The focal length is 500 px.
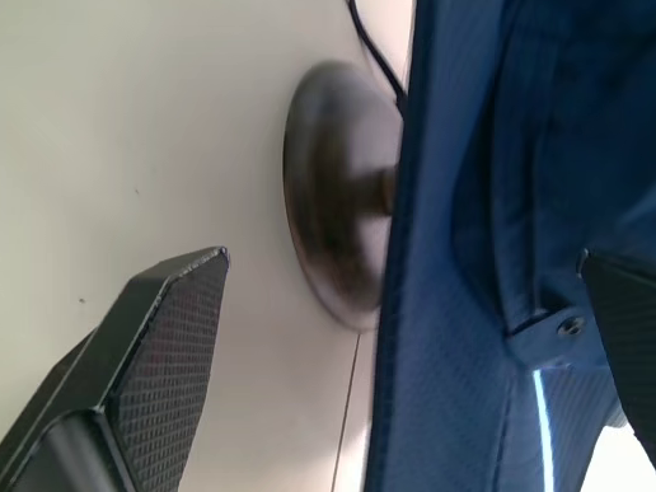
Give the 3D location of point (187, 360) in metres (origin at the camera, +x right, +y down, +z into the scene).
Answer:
(-0.022, 0.018, 0.079)

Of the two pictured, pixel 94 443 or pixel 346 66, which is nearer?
pixel 94 443

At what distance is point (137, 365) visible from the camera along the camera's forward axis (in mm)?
63

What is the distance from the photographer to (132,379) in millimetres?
62

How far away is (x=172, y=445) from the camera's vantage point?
7.3 centimetres

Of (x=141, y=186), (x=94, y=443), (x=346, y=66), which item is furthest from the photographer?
(x=346, y=66)

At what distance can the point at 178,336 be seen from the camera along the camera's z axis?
7.5 cm

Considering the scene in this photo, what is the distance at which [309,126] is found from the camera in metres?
0.226

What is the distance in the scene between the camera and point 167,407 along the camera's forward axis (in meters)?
0.072

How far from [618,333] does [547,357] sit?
0.233 feet

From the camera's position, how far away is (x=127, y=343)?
6.3 centimetres

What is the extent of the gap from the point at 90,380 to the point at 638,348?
3.25 inches

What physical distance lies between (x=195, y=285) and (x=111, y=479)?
30mm

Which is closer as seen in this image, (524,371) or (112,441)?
(112,441)

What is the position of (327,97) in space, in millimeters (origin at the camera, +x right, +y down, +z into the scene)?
(0, -71, 237)

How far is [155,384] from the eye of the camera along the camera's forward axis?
68 millimetres

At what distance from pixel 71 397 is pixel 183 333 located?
0.069 feet

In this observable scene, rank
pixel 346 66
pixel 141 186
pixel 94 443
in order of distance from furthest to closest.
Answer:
pixel 346 66 → pixel 141 186 → pixel 94 443

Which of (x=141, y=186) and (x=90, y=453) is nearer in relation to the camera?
(x=90, y=453)

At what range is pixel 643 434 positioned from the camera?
80mm

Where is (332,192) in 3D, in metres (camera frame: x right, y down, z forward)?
(0.002, -0.024, 0.226)

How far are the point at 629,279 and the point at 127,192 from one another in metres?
0.130
